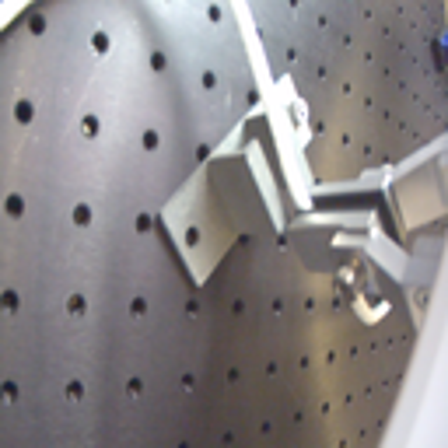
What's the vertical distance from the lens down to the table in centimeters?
13.5

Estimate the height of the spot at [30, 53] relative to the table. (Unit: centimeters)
0.0

